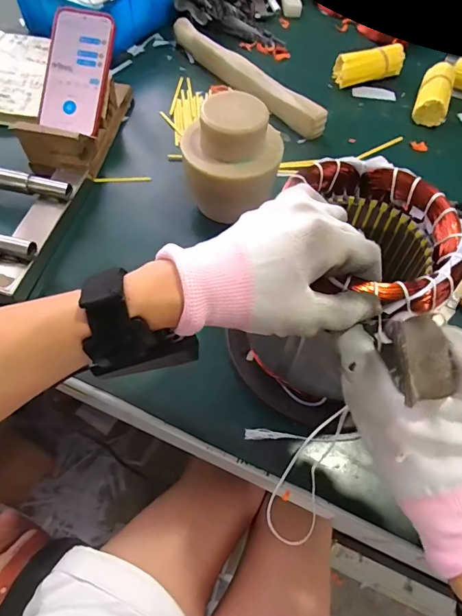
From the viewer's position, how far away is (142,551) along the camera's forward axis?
1.569ft

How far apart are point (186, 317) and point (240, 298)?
3.1 cm

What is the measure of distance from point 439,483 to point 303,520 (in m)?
0.320

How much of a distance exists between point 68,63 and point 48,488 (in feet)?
3.028

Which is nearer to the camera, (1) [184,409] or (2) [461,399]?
(2) [461,399]

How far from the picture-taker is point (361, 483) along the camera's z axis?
35.5 centimetres

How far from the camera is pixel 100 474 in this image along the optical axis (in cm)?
101.0

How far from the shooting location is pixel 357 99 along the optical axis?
662 millimetres

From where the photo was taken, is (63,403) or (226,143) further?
(63,403)

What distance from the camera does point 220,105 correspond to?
0.418 m

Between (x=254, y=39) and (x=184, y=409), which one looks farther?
(x=254, y=39)

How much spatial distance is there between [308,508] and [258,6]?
34.66 inches

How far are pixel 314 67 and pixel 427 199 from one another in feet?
1.698

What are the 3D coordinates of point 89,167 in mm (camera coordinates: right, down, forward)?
(-180, -178, 518)

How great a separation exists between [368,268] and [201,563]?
42.3 centimetres

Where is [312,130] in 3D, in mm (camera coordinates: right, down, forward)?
(116, -253, 582)

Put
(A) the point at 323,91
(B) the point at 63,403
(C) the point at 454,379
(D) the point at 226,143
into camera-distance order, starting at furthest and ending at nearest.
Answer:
(B) the point at 63,403 > (A) the point at 323,91 > (D) the point at 226,143 > (C) the point at 454,379

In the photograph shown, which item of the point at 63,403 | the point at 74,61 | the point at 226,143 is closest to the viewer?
the point at 226,143

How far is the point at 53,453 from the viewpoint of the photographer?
1048mm

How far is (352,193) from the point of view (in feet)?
1.112

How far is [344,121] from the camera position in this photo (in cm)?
63.5

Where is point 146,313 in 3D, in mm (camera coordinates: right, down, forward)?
(-45, 3, 216)

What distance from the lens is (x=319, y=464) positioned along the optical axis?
1.206ft
